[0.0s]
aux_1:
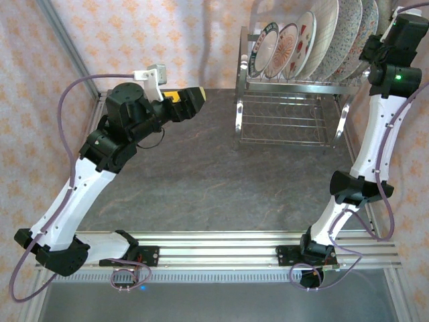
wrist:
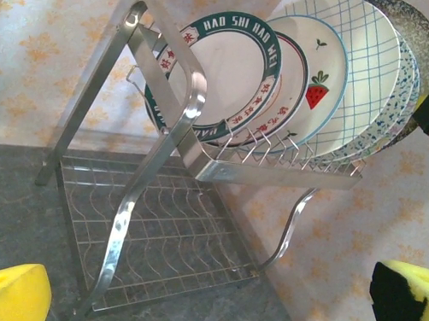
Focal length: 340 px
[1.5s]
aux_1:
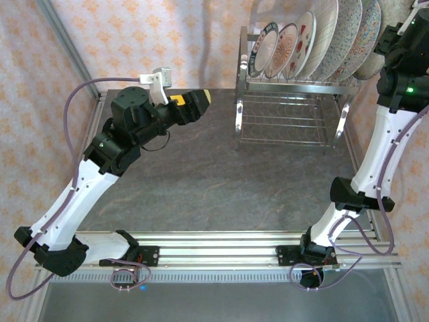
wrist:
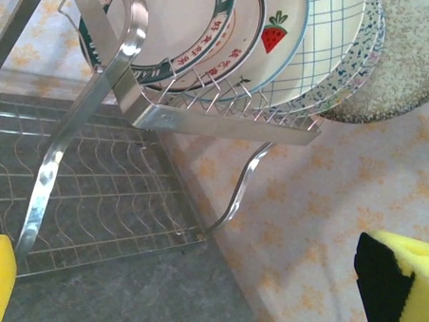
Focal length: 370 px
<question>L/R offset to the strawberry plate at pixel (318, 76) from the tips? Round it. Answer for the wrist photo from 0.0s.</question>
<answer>14 centimetres to the right.</answer>
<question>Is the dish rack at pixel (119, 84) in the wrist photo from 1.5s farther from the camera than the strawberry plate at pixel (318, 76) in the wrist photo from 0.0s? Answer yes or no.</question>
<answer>No.</answer>
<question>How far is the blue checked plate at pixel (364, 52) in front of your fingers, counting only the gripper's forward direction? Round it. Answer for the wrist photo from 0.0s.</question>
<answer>Approximately 39 centimetres.</answer>
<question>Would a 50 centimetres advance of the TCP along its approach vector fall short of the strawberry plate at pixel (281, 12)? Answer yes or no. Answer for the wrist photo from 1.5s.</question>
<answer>No.</answer>
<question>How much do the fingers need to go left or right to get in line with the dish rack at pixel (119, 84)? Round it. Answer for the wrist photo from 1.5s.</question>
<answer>6 centimetres to the left.</answer>
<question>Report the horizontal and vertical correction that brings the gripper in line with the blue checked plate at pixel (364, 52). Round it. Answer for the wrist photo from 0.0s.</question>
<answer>20 centimetres to the right, 0 centimetres up.</answer>
